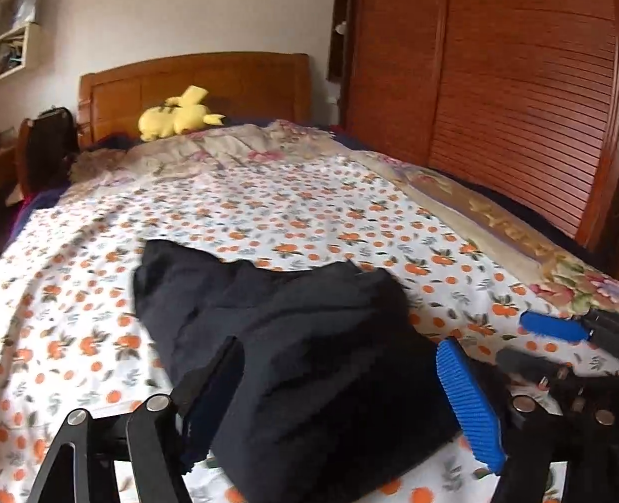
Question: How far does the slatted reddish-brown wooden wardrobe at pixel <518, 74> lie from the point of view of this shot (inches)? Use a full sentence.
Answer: The range from the camera to the slatted reddish-brown wooden wardrobe at pixel <518, 74> is 25.6 inches.

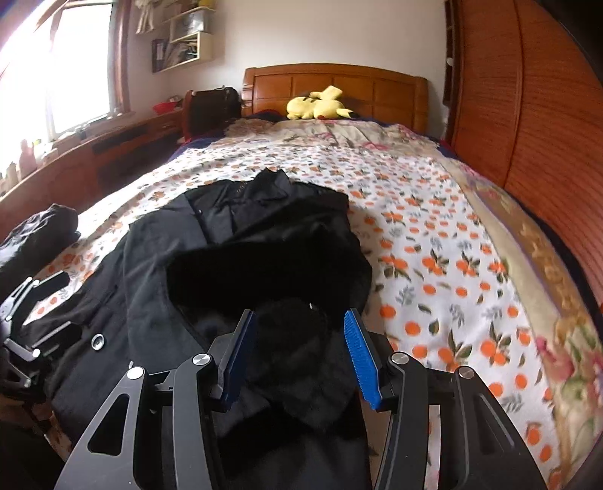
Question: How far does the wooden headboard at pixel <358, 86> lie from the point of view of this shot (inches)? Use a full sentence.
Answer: The range from the camera to the wooden headboard at pixel <358, 86> is 54.7 inches.

